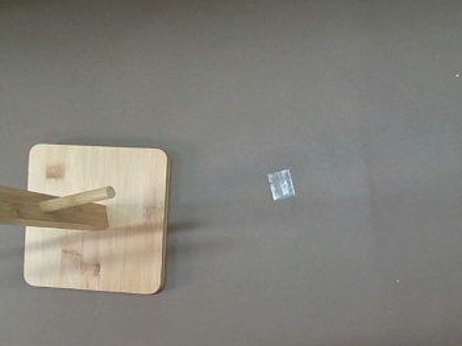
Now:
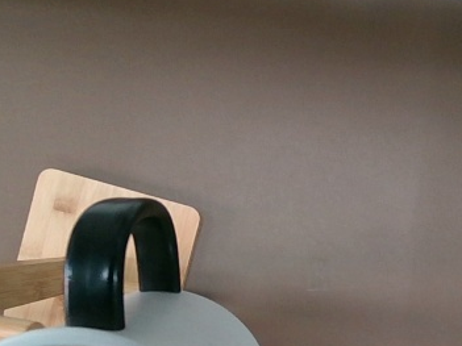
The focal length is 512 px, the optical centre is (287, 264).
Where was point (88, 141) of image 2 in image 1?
[65, 114]
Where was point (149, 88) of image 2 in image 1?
[105, 58]
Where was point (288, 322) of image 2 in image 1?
[264, 233]
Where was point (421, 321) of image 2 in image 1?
[386, 206]
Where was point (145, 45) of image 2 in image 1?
[94, 22]
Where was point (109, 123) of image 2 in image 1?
[78, 95]
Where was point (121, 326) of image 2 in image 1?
moved
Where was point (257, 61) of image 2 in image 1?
[189, 10]
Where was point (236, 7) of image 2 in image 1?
out of view
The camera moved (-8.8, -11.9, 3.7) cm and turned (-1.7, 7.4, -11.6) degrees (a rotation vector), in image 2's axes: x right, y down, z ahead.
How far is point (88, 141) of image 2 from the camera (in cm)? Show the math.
Match in image 1: (65, 114)
Lens distortion: small
Without the rotation = (65, 114) rotated by (1.7, -7.4, 11.6) degrees = (19, 35)
Parallax in y = 35 − 141 = -106 px
Pixels from centre = 35 − 264 = -229 px
Depth = (focal length × move down − pixels from centre × move ahead) / parallax = (512 × (-11.9) − (-229) × 3.7) / (-106) = (-6092.8 − (-847.3)) / (-106) = -5245.5 / (-106) = 49.5 cm
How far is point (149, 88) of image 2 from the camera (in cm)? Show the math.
Match in image 1: (105, 58)
Lens distortion: small
Without the rotation = (105, 58) rotated by (1.7, -7.4, 11.6) degrees = (75, -13)
Parallax in y = -13 − 88 = -101 px
Pixels from centre = -13 − 264 = -277 px
Depth = (focal length × move down − pixels from centre × move ahead) / parallax = (512 × (-11.9) − (-277) × 3.7) / (-101) = (-6092.8 − (-1024.9)) / (-101) = -5067.9 / (-101) = 50.2 cm
